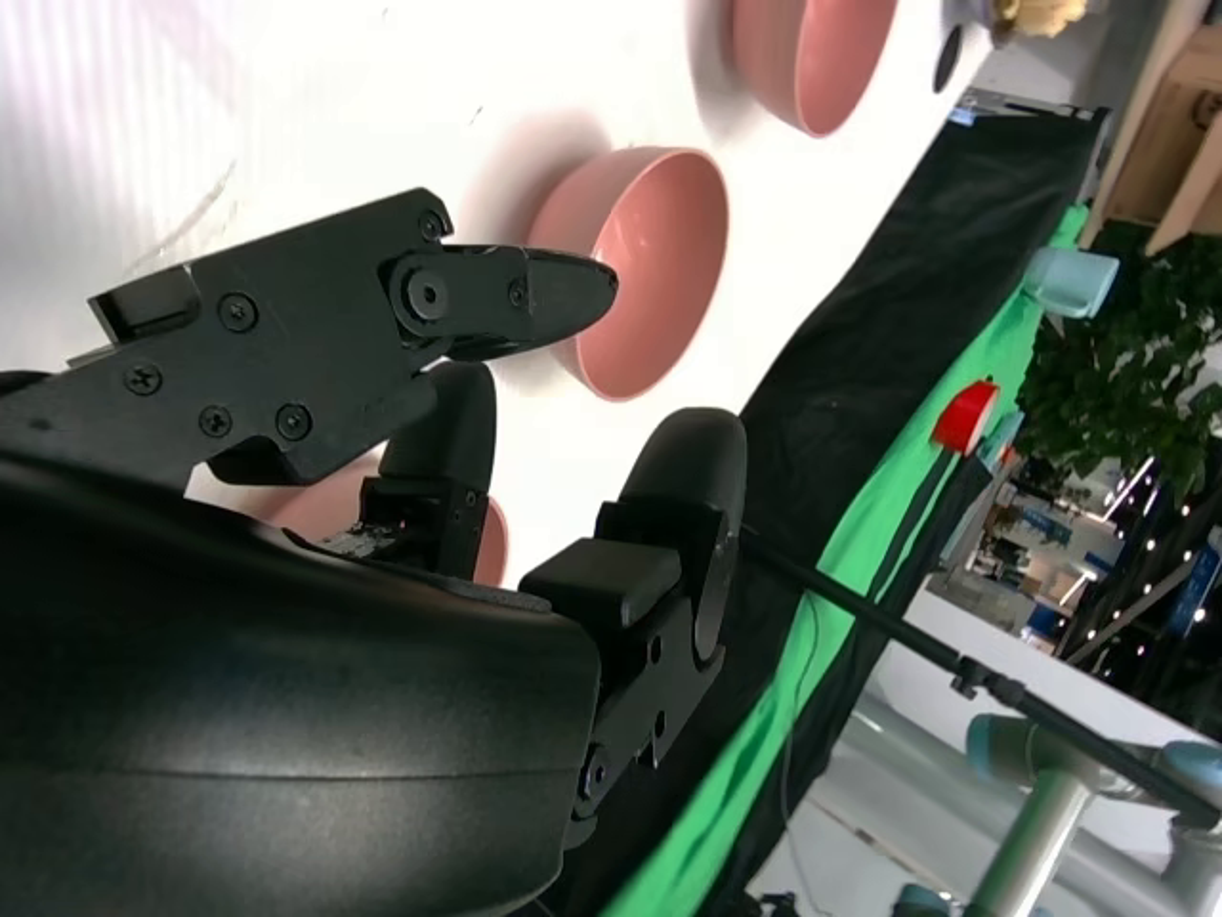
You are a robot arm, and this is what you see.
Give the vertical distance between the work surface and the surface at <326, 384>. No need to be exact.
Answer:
~7in.
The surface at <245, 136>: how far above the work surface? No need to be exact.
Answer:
~0in.
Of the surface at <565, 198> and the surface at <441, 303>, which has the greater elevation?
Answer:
The surface at <441, 303>.
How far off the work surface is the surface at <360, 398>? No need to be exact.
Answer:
~7in.
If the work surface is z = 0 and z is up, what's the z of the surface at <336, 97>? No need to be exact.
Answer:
~0in.
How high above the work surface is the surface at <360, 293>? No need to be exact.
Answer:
~7in.
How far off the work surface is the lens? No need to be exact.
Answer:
~9in.
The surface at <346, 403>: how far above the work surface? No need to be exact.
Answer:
~7in.
